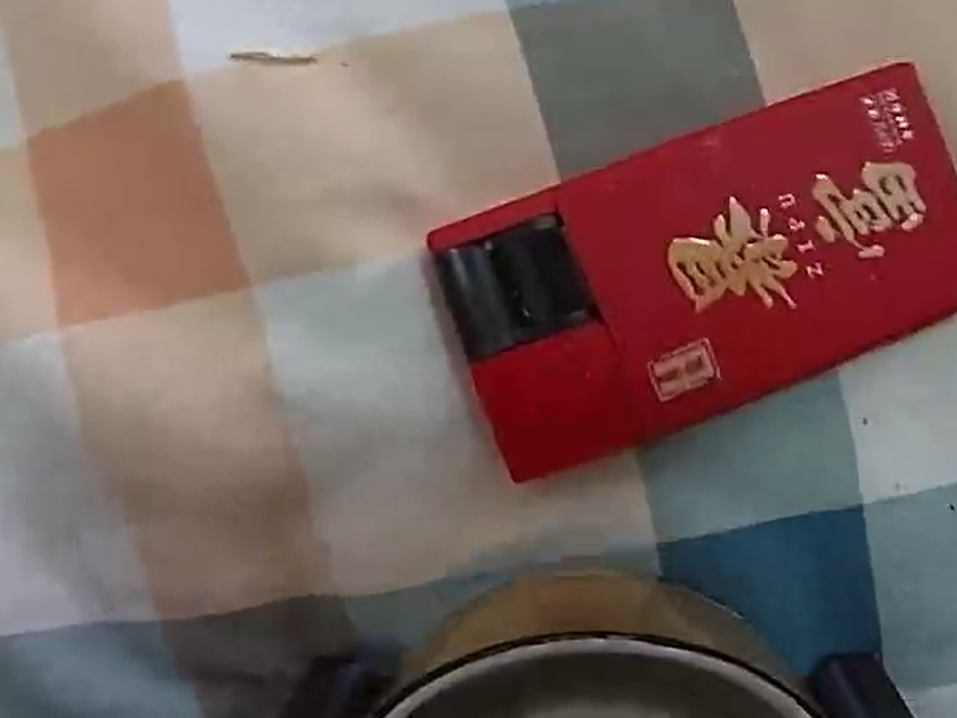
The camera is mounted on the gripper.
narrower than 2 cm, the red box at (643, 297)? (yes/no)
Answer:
No
